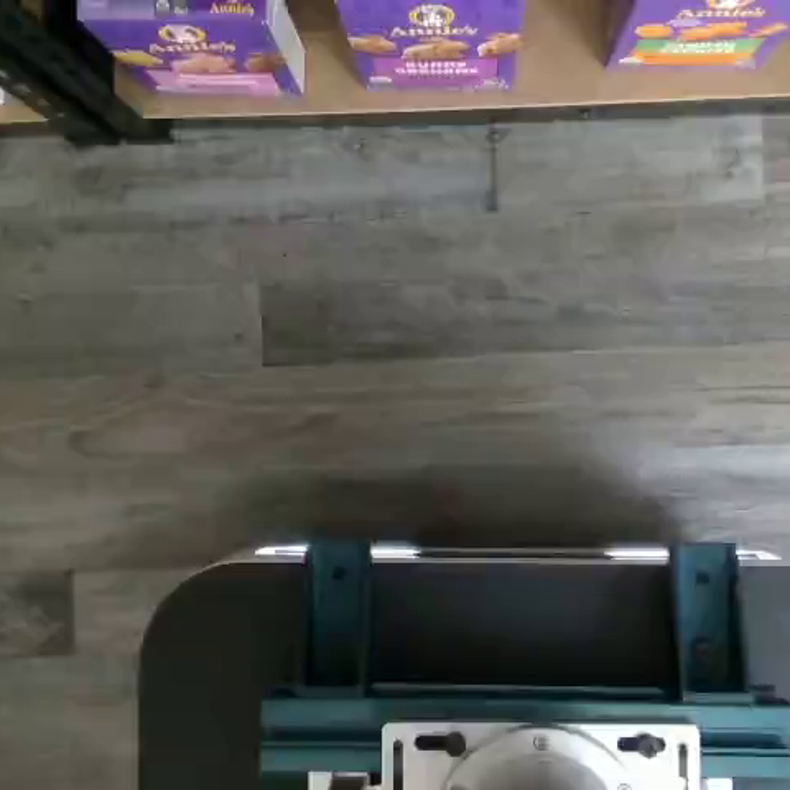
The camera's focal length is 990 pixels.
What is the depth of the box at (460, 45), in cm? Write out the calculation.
Physical span ≈ 13.8 cm
Edges: (351, 45), (520, 45)
Apparent span = 520 − 351 = 169 px
Distance from the camera = focal length × physical span / apparent span = 990 × 13.8 / 169 = 80.8 cm
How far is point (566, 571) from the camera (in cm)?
65.7
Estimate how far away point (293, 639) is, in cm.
65.6
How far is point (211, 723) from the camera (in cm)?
66.1
